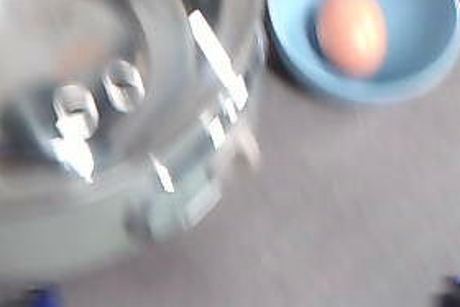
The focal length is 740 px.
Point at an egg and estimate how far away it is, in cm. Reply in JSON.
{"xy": [350, 20], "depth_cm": 46.6}
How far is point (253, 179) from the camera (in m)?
0.46
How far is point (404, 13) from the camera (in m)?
0.48
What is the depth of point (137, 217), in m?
0.35
